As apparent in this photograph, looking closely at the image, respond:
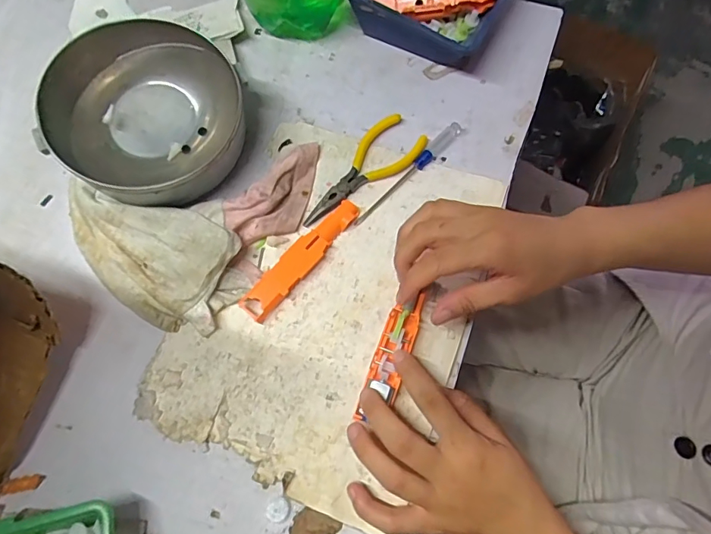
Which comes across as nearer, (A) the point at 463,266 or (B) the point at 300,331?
(A) the point at 463,266

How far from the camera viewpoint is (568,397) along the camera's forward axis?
45.7 centimetres

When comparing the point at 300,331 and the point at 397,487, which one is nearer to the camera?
the point at 397,487

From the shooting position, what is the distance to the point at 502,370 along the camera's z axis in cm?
48.8

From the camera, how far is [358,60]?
44.1 cm

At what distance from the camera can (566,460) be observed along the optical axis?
1.361 feet

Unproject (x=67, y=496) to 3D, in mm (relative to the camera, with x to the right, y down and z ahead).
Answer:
(-193, 153, 341)

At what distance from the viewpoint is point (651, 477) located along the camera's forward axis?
1.181 feet

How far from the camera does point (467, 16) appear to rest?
1.381 ft

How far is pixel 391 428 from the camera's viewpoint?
0.975ft

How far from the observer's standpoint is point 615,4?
1.19m

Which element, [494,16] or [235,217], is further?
[494,16]

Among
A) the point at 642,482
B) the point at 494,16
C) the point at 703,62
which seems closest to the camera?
the point at 642,482

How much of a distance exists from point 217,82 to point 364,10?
0.15 metres

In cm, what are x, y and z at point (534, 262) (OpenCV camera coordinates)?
(11.6, -0.3, 30.0)

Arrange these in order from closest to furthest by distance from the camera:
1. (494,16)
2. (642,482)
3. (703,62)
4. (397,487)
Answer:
(397,487) → (642,482) → (494,16) → (703,62)

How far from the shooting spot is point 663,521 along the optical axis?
32.9 cm

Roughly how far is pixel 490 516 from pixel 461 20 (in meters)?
0.41

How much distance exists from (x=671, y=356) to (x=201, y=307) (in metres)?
0.38

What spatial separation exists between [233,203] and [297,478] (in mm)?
207

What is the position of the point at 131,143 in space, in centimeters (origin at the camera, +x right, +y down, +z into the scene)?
(-18.3, -10.2, 38.8)

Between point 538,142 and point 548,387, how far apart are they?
0.58 m

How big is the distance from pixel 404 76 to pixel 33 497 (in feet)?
1.43
